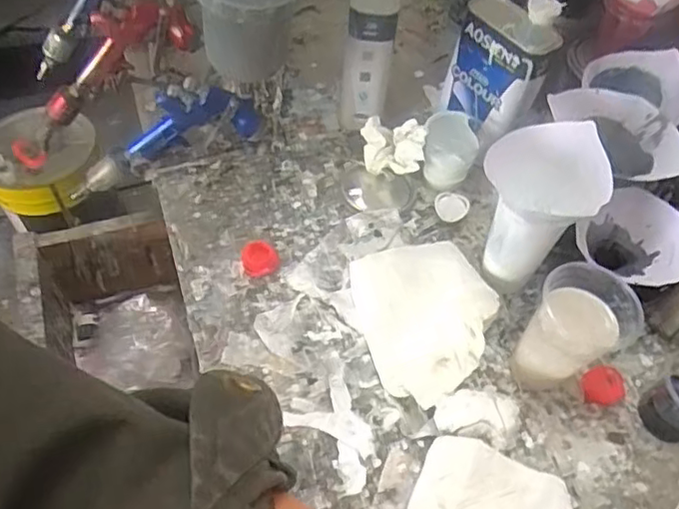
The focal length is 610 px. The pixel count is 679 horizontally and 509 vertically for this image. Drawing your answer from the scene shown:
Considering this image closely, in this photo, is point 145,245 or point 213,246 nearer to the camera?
point 213,246

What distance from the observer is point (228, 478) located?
0.740 feet

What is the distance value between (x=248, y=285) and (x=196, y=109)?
0.773 feet

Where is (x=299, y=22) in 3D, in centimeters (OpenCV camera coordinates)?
(-6.8, -39.1, 103.3)

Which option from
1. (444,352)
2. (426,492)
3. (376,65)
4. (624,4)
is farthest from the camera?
(376,65)

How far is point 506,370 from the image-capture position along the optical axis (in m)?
0.648

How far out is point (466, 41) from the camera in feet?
2.466

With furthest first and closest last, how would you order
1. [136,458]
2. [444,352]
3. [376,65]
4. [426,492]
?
[376,65] > [444,352] > [426,492] > [136,458]

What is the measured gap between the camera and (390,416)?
60.1 centimetres

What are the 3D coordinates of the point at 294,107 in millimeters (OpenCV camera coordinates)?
(-66, -214, 893)

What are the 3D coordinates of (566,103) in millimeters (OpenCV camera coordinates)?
(242, -161, 653)

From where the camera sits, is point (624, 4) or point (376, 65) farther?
point (376, 65)

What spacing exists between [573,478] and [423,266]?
0.256 metres

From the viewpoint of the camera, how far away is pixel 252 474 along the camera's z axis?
229mm

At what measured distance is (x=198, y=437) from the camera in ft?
0.811

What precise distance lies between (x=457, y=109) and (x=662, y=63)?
9.47 inches

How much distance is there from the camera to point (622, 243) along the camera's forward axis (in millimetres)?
675

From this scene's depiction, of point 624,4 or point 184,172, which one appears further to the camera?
point 184,172

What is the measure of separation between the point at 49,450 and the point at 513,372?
51.8 centimetres

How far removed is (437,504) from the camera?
20.24 inches

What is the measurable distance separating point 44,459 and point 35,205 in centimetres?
137.8

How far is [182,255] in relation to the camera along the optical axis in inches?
28.30

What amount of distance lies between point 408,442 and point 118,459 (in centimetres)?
40.2
